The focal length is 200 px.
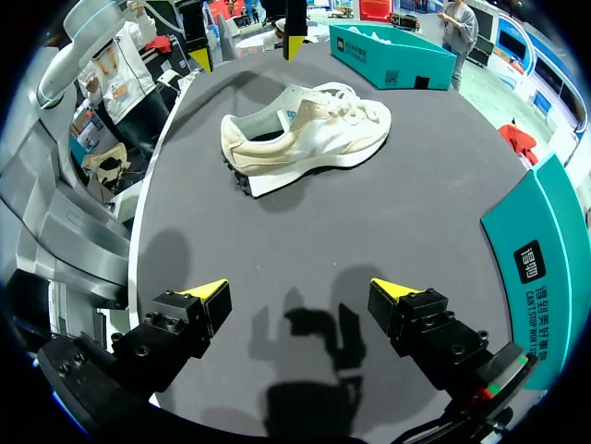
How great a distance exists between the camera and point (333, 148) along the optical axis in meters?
0.26

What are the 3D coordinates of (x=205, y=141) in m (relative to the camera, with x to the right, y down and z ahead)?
(-0.214, -0.168, 0.397)

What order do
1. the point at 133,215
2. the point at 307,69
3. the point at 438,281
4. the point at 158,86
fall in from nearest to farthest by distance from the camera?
the point at 438,281 → the point at 307,69 → the point at 133,215 → the point at 158,86

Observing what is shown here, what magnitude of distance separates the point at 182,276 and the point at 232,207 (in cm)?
13.7

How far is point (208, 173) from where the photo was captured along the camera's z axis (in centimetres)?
34.3

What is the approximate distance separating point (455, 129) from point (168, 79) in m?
2.30

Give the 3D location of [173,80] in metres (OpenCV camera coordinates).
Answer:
(-1.287, -1.378, 1.362)

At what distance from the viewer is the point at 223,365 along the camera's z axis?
0.19 metres

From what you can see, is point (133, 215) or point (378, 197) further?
point (133, 215)

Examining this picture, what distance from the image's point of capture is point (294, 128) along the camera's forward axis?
8.86 inches

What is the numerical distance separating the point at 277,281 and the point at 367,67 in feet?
1.87

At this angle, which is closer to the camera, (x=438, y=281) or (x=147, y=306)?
(x=438, y=281)

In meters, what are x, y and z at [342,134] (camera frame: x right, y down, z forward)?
(0.062, -0.110, 0.253)

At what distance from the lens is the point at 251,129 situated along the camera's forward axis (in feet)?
0.89

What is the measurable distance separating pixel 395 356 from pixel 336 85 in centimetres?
38.1

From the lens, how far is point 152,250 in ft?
0.93

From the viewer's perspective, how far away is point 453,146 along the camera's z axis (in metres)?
0.30

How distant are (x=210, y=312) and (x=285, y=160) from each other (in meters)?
0.21

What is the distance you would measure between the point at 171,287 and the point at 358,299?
276 mm

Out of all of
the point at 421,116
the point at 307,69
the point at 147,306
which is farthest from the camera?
the point at 307,69

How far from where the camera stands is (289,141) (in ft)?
0.76

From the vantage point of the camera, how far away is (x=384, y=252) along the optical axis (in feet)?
0.76
